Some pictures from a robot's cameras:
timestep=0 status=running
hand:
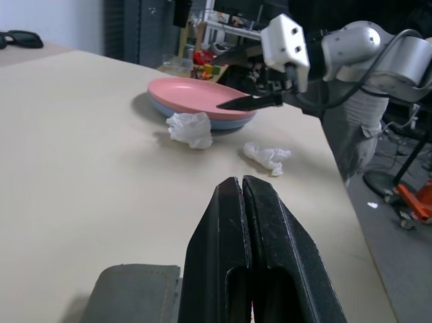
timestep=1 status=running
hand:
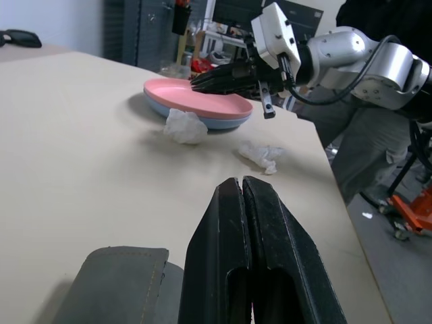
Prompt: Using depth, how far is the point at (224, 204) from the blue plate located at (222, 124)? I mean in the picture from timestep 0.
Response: 344 millimetres

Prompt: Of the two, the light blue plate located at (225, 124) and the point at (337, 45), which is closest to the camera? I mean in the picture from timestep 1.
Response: the point at (337, 45)

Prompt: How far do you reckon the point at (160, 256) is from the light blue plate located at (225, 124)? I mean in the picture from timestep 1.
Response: 295 millimetres

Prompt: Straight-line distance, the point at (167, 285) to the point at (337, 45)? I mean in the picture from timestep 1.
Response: 302 millimetres

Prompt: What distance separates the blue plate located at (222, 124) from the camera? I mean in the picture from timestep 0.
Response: 411 millimetres

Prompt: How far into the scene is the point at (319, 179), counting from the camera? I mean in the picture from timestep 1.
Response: 377 millimetres

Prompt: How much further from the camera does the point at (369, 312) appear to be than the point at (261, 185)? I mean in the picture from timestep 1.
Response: 123 millimetres

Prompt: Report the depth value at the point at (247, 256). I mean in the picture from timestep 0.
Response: 60 millimetres

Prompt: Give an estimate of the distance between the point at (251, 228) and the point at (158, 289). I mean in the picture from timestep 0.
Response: 106 millimetres

